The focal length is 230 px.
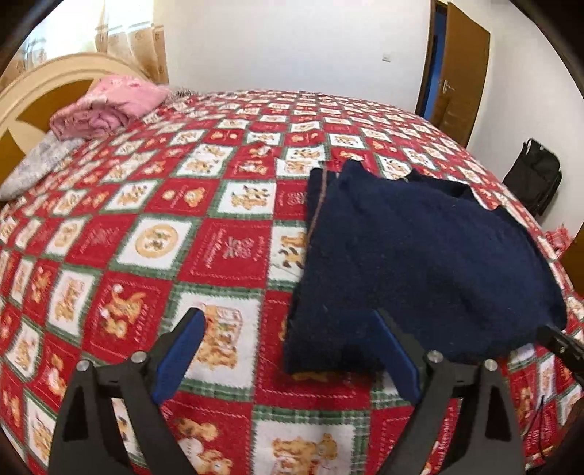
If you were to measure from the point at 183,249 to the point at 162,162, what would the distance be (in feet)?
0.83

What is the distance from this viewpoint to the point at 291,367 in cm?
12.6

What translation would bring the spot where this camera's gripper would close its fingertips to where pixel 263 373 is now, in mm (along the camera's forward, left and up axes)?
(12, 16, -55)

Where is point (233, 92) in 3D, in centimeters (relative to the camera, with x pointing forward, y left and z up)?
(101.3, 29.1, 88.3)

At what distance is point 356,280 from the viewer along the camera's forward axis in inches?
6.49

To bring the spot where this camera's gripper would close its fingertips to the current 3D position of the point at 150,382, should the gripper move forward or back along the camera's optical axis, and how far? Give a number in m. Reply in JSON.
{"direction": "back", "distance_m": 0.074}

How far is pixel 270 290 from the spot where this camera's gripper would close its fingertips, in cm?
5.9

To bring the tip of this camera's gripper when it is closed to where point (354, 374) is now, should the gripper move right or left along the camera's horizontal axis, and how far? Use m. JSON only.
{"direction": "right", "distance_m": 0.052}

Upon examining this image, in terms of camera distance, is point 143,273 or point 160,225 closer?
point 143,273

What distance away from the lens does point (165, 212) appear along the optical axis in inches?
9.98

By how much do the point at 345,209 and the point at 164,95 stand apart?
131.8 centimetres

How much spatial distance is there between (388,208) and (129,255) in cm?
29.4

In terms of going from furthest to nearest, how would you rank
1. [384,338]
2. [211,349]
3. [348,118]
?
1. [348,118]
2. [211,349]
3. [384,338]

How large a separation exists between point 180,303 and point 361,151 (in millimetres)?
420

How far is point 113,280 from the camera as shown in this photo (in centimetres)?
17.8

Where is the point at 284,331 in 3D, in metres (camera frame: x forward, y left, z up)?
(0.163, 0.001, -0.063)

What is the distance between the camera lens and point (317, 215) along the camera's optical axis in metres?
0.22

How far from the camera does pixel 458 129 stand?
147.9cm

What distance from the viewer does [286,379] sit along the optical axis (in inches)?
5.54

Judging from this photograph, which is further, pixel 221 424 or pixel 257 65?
pixel 257 65

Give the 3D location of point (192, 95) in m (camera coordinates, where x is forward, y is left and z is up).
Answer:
(1.034, 0.566, 0.934)

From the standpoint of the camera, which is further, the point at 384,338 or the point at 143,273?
the point at 143,273

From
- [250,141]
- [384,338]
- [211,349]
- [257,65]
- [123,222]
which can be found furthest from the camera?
[257,65]

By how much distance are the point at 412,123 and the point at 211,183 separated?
2.824 feet

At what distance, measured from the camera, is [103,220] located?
0.778ft

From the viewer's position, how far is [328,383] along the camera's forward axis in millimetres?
139

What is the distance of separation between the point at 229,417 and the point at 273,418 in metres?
0.03
